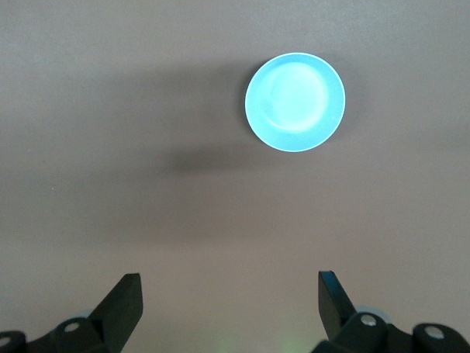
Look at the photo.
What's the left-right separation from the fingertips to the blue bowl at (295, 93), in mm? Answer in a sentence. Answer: The sideways correction needed to align the end effector with the blue bowl at (295, 93) is 74 mm right.
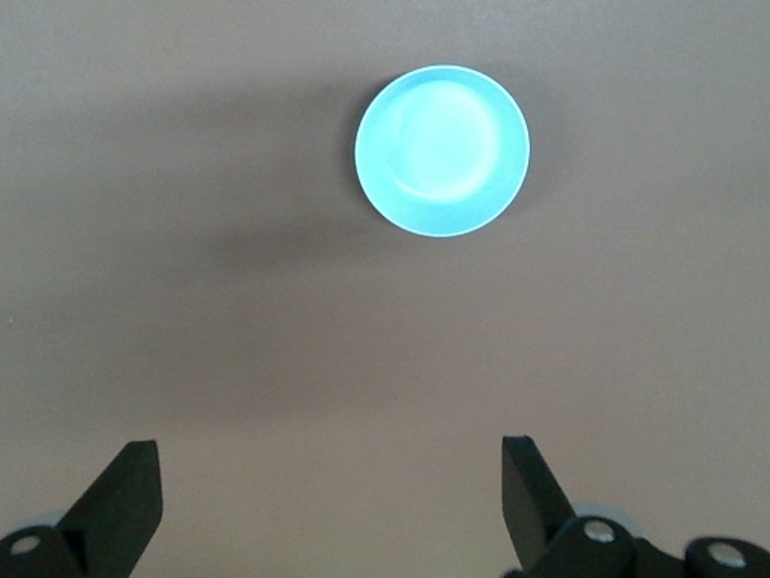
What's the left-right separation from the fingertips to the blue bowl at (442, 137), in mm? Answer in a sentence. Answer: The sideways correction needed to align the end effector with the blue bowl at (442, 137) is 68 mm right.
